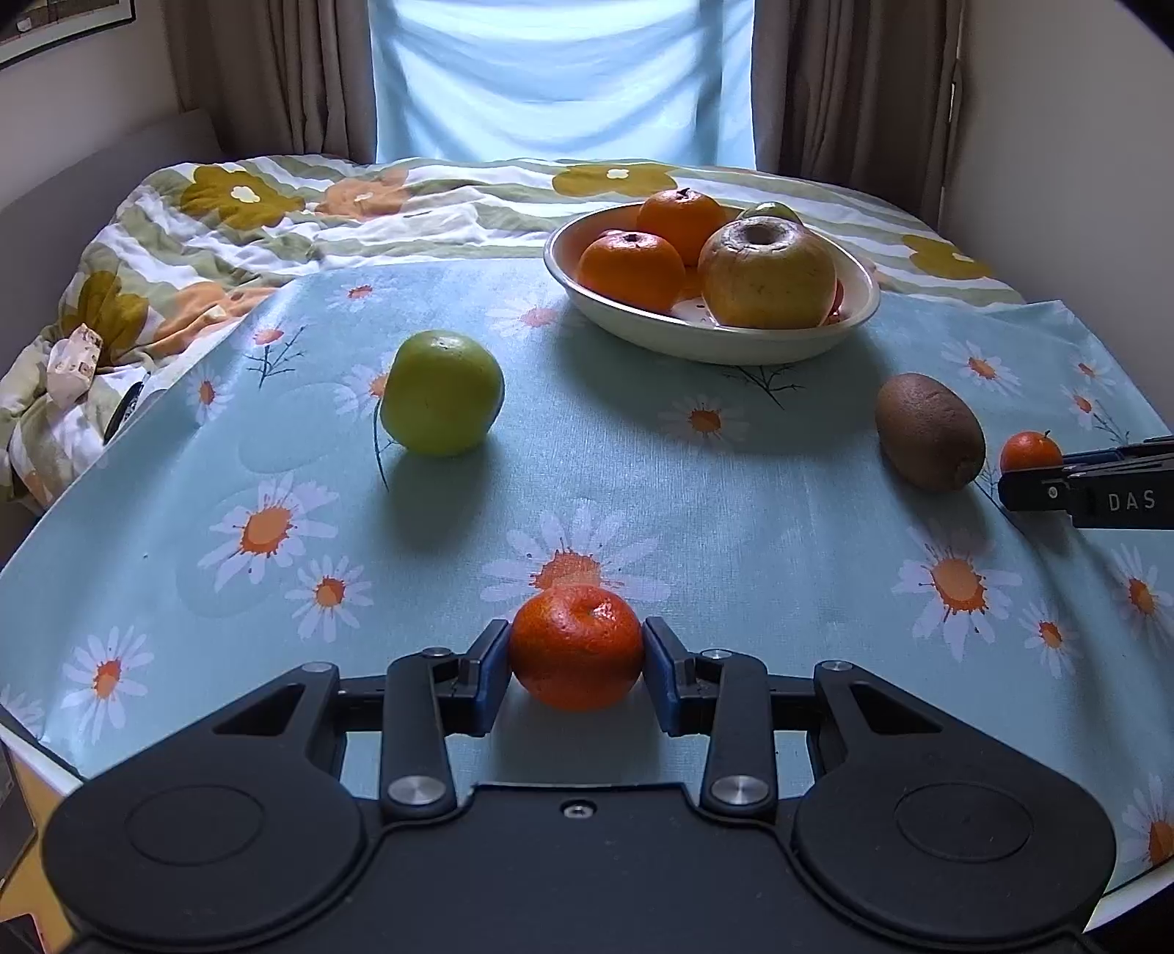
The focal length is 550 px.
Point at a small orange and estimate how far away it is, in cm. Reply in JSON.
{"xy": [577, 647], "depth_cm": 12.9}
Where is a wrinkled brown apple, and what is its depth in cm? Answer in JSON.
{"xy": [764, 273], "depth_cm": 22.7}
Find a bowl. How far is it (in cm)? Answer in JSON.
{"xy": [690, 336], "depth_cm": 23.7}
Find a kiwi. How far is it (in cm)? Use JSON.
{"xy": [927, 428], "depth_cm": 19.4}
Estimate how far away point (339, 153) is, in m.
1.28
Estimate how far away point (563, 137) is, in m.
1.32
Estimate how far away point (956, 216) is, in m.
1.03
